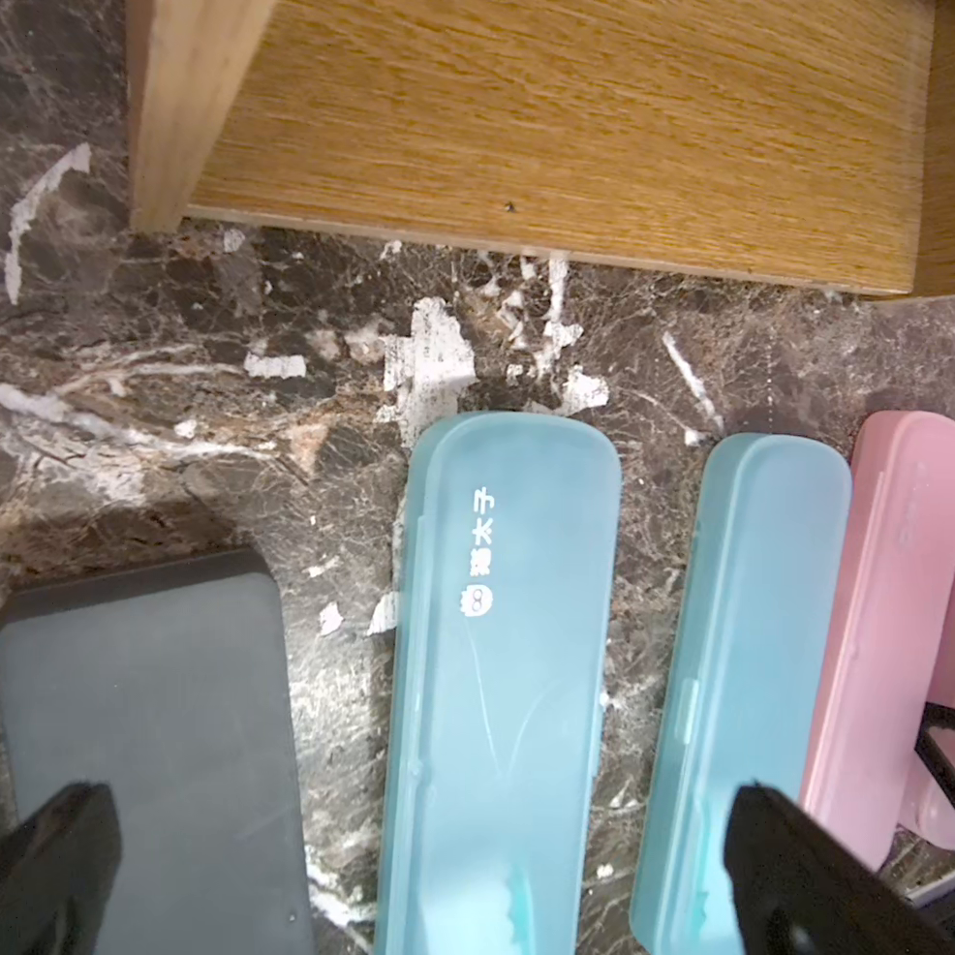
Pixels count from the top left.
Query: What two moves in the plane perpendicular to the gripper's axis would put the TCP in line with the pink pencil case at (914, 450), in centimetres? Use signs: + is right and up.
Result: 23.1, -4.8
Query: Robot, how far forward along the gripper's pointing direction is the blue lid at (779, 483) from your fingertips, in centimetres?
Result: 16.8
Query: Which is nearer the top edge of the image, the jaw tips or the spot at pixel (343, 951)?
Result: the jaw tips
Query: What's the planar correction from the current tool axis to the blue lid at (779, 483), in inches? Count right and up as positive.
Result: 5.8, -1.7
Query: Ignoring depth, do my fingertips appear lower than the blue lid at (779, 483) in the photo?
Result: yes
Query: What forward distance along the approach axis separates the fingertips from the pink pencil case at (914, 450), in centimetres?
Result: 20.7
